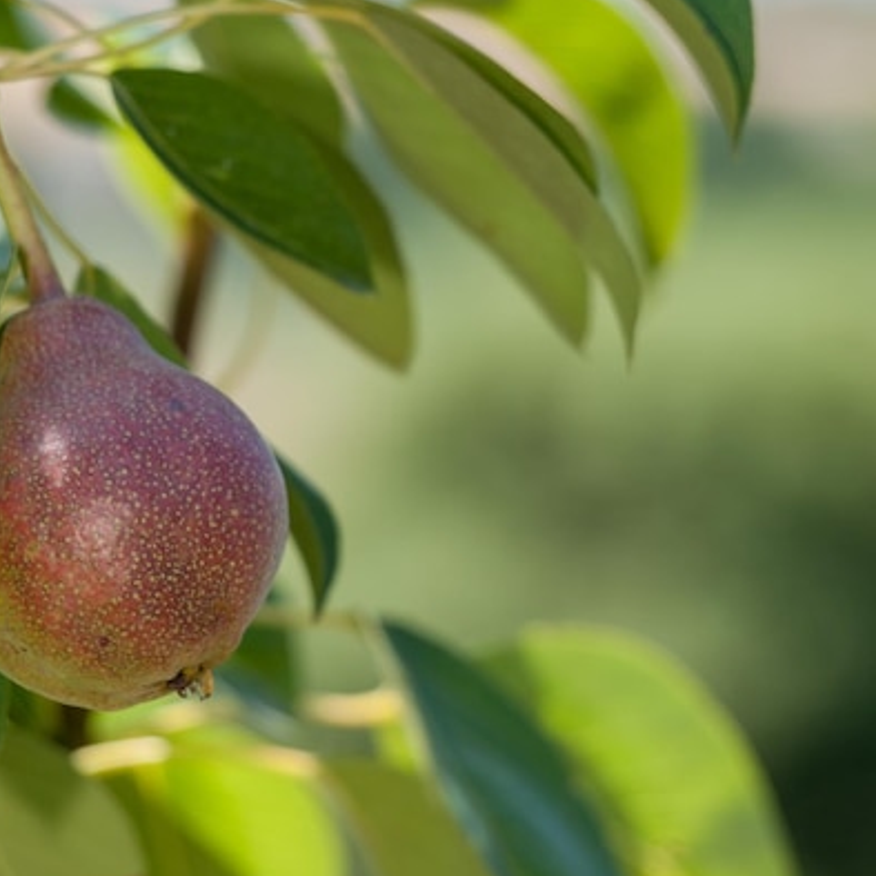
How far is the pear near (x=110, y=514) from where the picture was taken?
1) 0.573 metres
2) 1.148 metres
1
